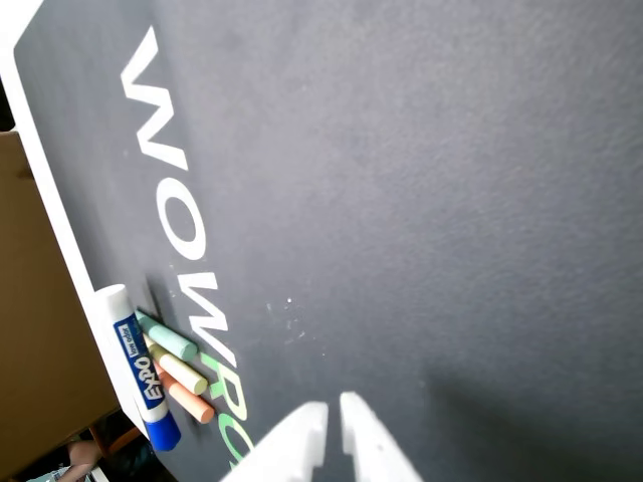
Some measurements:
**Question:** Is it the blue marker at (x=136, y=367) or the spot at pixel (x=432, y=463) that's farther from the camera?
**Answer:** The blue marker at (x=136, y=367)

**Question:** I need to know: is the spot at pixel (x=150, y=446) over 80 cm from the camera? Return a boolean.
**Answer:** True

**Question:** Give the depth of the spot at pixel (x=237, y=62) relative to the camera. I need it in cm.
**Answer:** 10.3 cm

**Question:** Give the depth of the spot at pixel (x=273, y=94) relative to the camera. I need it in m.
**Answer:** 0.098 m

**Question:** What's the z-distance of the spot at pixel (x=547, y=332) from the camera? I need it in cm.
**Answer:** 7.1 cm

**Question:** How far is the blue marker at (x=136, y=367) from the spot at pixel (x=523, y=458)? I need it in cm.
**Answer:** 20.8 cm

